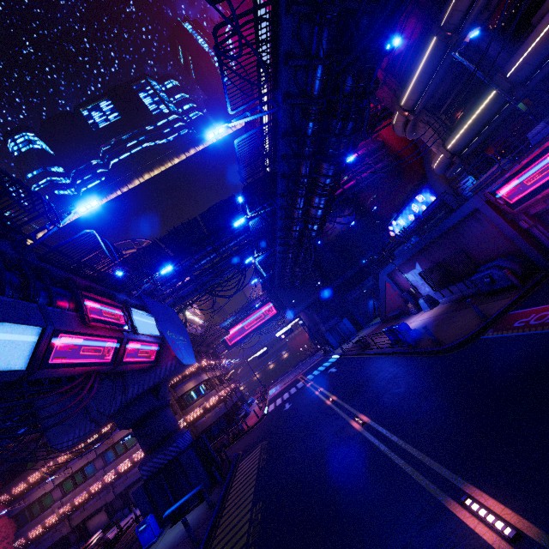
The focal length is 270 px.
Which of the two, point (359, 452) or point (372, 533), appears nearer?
point (372, 533)

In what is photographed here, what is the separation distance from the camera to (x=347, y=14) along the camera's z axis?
851cm

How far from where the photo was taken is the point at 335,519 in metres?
7.31

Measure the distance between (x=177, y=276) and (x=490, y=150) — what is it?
28.6 meters

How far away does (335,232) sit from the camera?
4588 centimetres

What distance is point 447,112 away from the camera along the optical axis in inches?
749

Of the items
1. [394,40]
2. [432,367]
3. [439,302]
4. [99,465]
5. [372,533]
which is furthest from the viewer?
[99,465]

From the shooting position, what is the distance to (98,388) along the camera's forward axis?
713 inches

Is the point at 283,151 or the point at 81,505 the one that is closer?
the point at 283,151

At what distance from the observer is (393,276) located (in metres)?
25.1

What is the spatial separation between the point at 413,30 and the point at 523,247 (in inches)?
613

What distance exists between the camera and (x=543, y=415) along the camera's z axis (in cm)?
589

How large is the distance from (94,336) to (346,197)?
2920 centimetres

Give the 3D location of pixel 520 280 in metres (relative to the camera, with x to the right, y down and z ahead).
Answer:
(11.88, 0.27, 13.27)

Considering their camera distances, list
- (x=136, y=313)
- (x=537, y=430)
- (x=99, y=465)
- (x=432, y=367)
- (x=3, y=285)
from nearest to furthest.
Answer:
(x=537, y=430) → (x=3, y=285) → (x=432, y=367) → (x=136, y=313) → (x=99, y=465)

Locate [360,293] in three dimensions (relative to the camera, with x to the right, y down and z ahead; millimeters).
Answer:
(12739, 2852, 40562)

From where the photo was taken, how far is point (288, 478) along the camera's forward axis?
455 inches

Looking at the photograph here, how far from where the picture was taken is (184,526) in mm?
11211

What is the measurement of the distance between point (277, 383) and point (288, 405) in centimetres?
3031

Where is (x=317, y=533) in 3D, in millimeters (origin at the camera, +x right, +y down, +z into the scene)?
(1151, 6871, 7293)

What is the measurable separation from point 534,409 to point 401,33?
2303 cm

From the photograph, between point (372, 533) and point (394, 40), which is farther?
point (394, 40)

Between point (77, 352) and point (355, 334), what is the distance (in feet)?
113
